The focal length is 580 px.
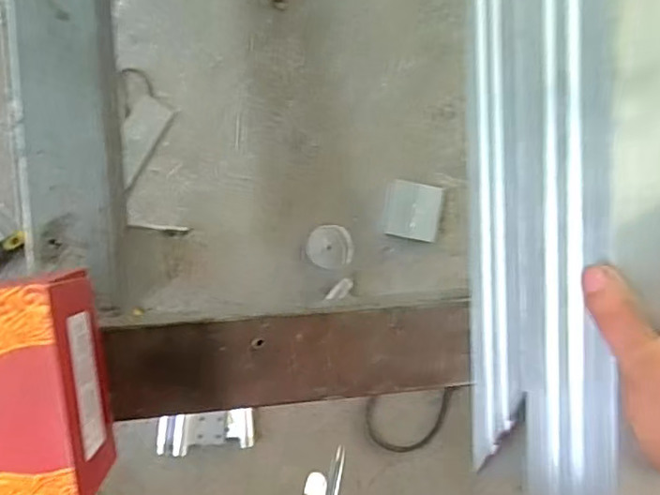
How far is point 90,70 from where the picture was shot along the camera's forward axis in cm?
53.9

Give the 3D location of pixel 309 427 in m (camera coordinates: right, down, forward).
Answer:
(-0.032, 0.284, 0.905)

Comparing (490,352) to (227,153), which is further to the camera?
(227,153)

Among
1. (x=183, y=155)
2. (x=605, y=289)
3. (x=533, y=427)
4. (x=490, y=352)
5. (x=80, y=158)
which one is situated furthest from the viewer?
(x=183, y=155)

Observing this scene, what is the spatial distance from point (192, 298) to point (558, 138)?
2.068 feet

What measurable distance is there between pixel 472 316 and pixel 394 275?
43.2cm

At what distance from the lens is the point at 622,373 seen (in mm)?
295

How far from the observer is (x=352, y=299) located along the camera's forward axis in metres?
0.921

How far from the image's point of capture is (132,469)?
874 millimetres

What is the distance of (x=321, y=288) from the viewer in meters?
0.902

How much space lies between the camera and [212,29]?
0.899 m

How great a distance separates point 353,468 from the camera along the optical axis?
3.035 ft

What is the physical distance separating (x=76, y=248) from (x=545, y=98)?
0.425 meters

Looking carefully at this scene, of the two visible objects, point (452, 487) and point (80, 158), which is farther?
point (452, 487)

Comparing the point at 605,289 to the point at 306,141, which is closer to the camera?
the point at 605,289

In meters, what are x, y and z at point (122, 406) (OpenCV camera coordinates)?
(-0.165, 0.127, 0.459)

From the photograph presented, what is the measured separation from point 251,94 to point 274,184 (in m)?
0.146

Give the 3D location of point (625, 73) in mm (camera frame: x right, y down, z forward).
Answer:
(156, -92, 303)

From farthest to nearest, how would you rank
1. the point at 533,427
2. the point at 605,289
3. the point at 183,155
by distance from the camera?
the point at 183,155 > the point at 533,427 > the point at 605,289

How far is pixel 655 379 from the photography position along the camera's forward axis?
0.932 ft

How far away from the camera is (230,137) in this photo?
903mm

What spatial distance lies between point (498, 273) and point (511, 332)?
0.048m

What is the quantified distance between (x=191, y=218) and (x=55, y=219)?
0.353 meters
